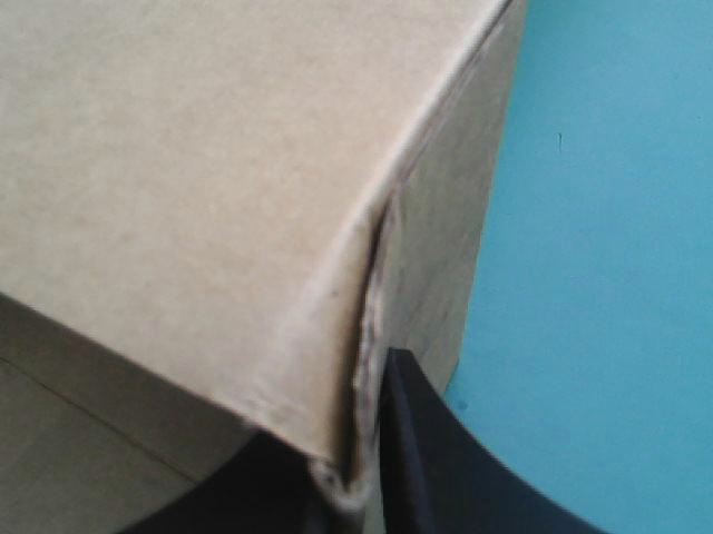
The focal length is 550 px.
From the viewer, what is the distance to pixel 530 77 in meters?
0.35

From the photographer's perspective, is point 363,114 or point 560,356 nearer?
point 363,114

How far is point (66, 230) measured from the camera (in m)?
0.08

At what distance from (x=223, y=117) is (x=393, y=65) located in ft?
0.10

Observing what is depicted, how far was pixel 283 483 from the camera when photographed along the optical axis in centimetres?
7.0

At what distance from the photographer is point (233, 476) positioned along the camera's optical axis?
7.1cm

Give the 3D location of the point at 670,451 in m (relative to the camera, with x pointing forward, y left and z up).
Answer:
(0.227, -0.129, -0.086)

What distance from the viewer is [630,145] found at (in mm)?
313

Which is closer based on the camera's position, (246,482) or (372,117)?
(246,482)

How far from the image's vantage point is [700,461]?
0.734ft

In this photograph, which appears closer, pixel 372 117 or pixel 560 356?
pixel 372 117

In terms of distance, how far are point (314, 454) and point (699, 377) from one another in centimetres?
22.9

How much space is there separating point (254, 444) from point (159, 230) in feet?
0.11

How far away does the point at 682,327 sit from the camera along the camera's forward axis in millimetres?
254

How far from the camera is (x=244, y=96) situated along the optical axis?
0.307 feet

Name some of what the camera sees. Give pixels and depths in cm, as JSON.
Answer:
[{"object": "box", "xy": [201, 167], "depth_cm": 8.5}]

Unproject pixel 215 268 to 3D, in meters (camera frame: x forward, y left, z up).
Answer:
(0.075, 0.019, -0.004)

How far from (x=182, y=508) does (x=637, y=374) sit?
234 millimetres
